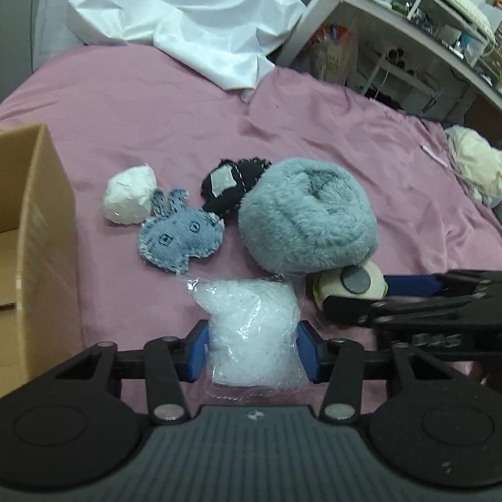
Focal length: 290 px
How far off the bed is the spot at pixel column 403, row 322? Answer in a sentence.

Relative to the bed, the height of the spot at pixel column 403, row 322 is 9.3 cm.

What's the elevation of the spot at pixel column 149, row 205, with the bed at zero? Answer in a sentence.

The spot at pixel column 149, row 205 is 1.8 cm above the bed.

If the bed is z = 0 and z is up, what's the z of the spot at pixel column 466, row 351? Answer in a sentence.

Measured up from the bed, the spot at pixel column 466, row 351 is at 10.5 cm.

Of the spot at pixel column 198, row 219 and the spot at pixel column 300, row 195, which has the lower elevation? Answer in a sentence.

Of the spot at pixel column 198, row 219 and the spot at pixel column 300, row 195, the spot at pixel column 198, row 219 is lower.

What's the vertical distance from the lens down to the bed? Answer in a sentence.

The lens's height over the bed is 19.3 cm.

